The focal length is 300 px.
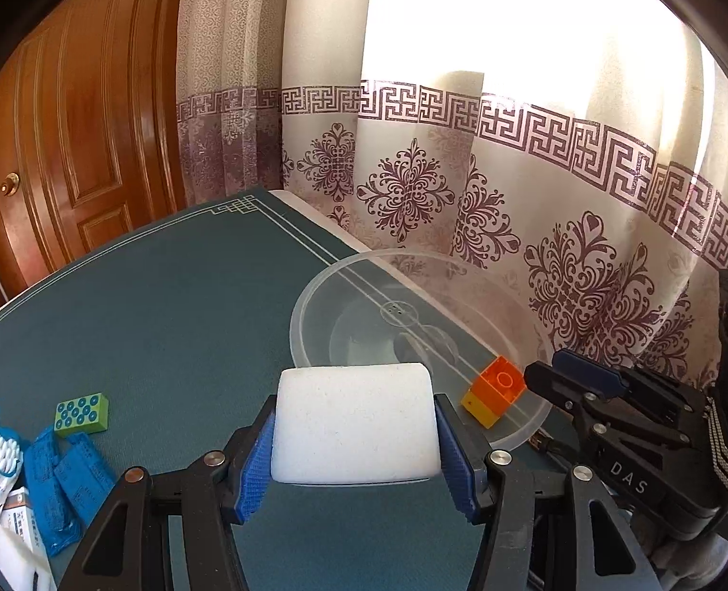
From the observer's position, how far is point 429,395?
100mm

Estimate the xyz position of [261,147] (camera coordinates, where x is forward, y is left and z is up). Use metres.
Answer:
(0.540, 0.213, 0.318)

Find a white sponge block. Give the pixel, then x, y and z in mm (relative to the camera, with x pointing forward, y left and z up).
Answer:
(353, 432), at (91, 3, -46)

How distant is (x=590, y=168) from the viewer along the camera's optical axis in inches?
6.07

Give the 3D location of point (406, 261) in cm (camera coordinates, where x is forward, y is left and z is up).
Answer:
(32.0, -4.7, 3.7)

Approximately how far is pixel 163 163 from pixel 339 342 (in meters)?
0.905

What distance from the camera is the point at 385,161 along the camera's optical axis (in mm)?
323

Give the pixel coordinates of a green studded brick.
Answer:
(82,414)

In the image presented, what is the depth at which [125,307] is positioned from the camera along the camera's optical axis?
255 millimetres

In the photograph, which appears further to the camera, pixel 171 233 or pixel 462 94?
pixel 171 233

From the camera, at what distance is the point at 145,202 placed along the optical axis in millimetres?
731

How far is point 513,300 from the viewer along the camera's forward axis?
275 millimetres

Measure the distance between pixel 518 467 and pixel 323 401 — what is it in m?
0.068

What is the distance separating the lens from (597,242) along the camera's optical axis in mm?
166

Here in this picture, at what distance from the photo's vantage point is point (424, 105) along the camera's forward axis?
0.299 metres

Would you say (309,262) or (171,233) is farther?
(171,233)

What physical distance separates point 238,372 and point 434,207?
323 millimetres

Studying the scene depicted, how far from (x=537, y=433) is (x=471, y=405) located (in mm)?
68
